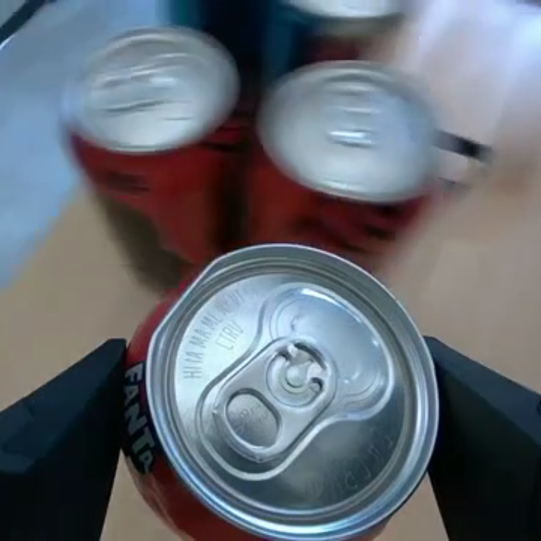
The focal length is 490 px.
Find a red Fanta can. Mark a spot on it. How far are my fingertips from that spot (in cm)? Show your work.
Where the fingertips would meet: pixel (252, 360), depth ~ 11.0 cm
Red Fanta can: pixel (281, 394), depth ~ 8.4 cm
Ahead = object depth - fingertip depth = 8.4 - 11.0 = -2.6 cm
Right of the fingertips ~ 0.3 cm
Down from the fingertips ~ 0.2 cm
Distance = sqrt(ahead**2 + right**2 + down**2) = sqrt((-2.6)**2 + 0.3**2 + 0.2**2) = 2.6 cm
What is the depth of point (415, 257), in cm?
42.6
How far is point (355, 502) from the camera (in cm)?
7.9
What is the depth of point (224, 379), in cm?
8.4
